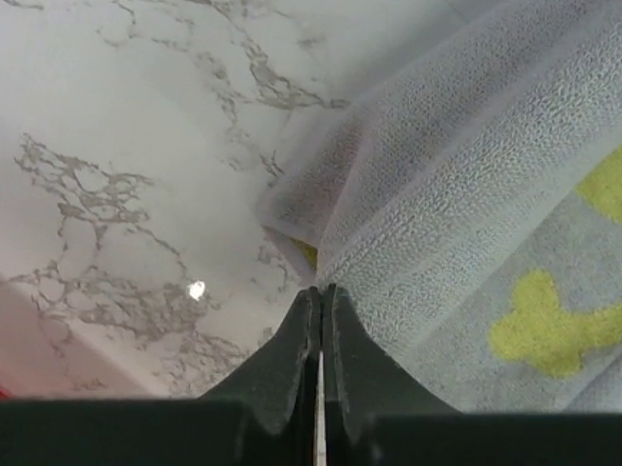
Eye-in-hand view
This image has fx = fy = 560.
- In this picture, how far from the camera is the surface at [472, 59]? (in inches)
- It's roughly 7.2in from the lens.
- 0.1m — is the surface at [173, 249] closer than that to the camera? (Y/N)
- N.
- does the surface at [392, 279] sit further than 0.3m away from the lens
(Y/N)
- N.
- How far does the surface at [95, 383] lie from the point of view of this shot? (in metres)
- The depth is 0.223m.
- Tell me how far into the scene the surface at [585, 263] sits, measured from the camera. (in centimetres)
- 23.8cm or so.
